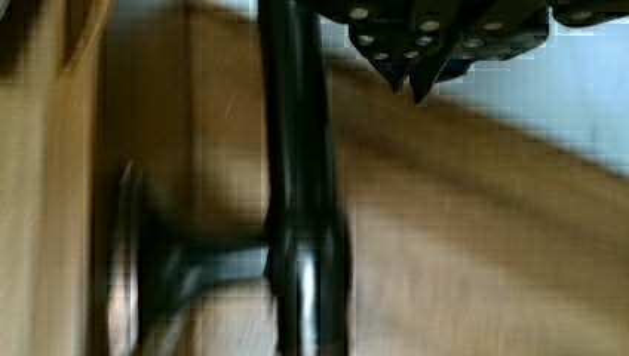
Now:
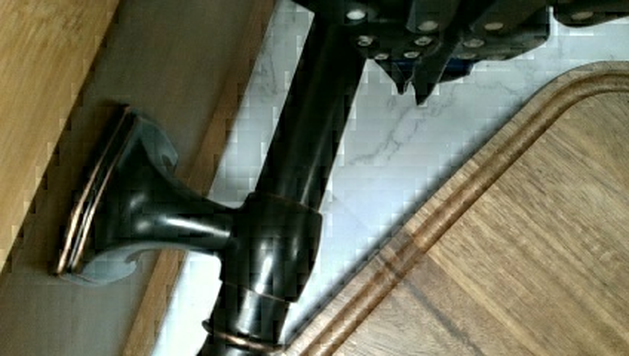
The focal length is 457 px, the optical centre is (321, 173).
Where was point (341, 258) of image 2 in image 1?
out of view
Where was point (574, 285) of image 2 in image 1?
hidden
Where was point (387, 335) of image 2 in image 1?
out of view
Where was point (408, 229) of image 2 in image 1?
out of view
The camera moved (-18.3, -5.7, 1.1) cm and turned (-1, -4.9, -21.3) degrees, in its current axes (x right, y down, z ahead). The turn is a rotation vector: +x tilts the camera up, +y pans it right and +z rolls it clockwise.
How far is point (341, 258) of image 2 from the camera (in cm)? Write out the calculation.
In image 1: out of view, so can't triangulate
Estimated depth ≈ 21.9 cm
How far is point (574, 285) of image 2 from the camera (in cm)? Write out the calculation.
In image 1: hidden, so can't triangulate
Estimated depth ≈ 20.3 cm
